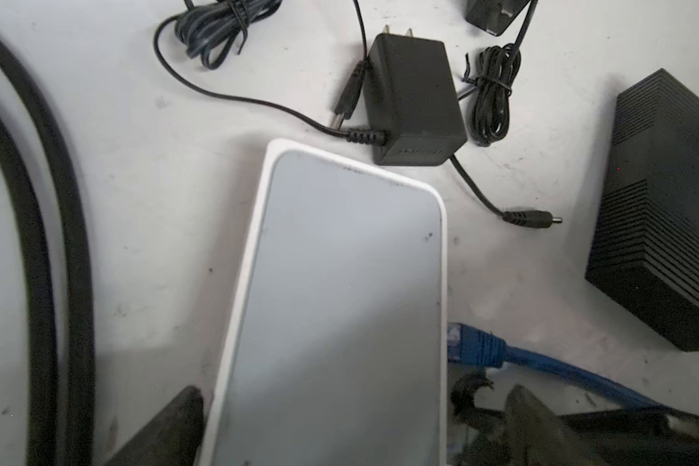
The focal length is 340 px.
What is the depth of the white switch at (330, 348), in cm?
10.7
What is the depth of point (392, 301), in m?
0.113
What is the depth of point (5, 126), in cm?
11.1
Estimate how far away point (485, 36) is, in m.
0.208
